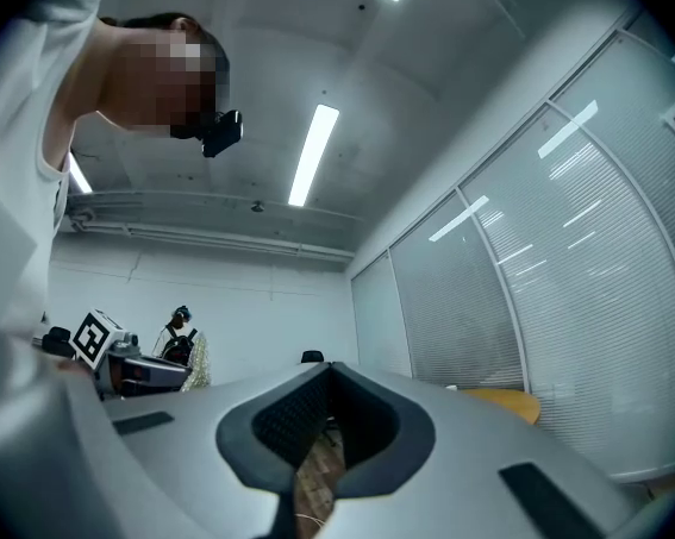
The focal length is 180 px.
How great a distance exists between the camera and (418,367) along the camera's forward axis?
1.660m

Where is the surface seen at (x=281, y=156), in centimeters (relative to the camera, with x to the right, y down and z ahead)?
(-83.7, -171.7, 241.0)

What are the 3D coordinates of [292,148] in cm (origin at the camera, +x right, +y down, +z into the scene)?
(-65.3, -178.2, 231.5)

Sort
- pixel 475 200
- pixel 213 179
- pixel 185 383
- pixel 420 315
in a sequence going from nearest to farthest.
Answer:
pixel 185 383, pixel 475 200, pixel 420 315, pixel 213 179

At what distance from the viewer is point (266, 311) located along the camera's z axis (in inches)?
110.39

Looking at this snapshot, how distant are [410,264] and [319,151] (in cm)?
155.4

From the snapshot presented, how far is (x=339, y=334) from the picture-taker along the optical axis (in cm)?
298.9

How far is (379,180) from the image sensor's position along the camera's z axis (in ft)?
8.950

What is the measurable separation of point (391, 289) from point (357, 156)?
2.032 meters

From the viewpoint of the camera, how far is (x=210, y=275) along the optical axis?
2721 mm

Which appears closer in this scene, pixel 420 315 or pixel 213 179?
pixel 420 315

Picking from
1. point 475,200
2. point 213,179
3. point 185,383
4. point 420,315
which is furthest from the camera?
point 213,179

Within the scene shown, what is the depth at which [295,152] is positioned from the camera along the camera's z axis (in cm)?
238.9

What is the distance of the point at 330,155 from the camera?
245.0cm

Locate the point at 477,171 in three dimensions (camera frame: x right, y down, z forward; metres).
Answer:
(1.226, -0.862, 1.236)

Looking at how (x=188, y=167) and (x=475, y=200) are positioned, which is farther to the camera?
(x=188, y=167)

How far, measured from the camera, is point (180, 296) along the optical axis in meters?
2.383

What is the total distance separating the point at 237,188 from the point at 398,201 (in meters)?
2.685

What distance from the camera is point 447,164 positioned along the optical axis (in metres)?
1.528

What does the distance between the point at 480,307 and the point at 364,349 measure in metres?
1.901

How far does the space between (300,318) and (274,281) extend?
80.7cm

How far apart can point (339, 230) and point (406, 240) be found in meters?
1.812
